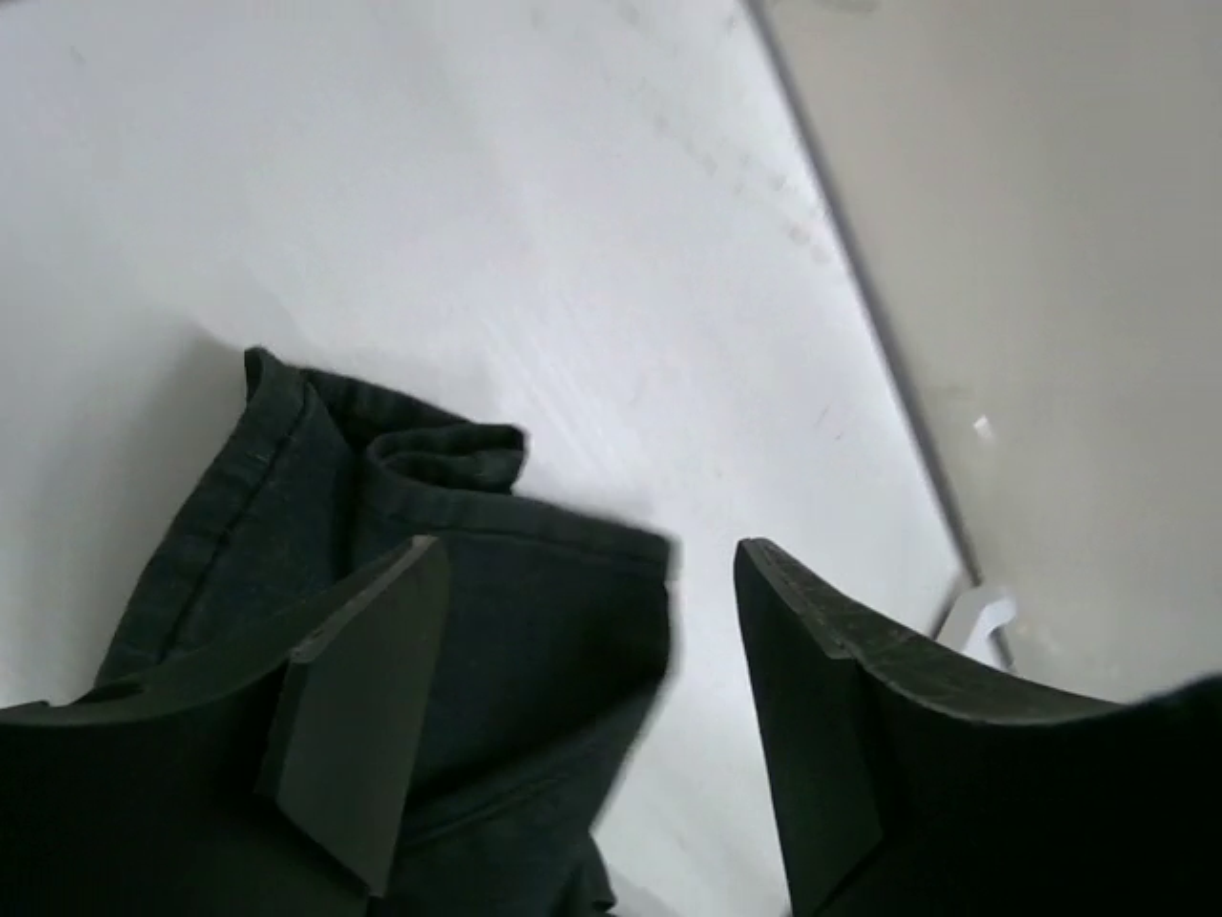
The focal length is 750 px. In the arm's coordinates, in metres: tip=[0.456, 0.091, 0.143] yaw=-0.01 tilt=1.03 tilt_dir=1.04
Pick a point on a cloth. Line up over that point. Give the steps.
Cloth: pixel (337, 467)
Going straight down, the gripper lands at: (378, 508)
Error right in the picture ≈ -0.011 m
Error up in the picture ≈ 0.013 m
Picture right, in the arm's axes = (cos(yaw), sin(yaw)) = (cos(-0.01), sin(-0.01)) = (1.000, -0.010)
Picture up, in the arm's axes = (-sin(yaw), cos(yaw)) = (0.010, 1.000)
Move = error right * picture right + error up * picture up = -0.011 * (1.000, -0.010) + 0.013 * (0.010, 1.000) = (-0.011, 0.013) m
Goal = tip + move = (0.456, 0.091) + (-0.011, 0.013) = (0.445, 0.104) m
Distance to move = sqrt((-0.011)^2 + 0.013^2) = 0.017 m
Lined up to begin with (within 0.02 m)? 0.017 < 0.02, so yes
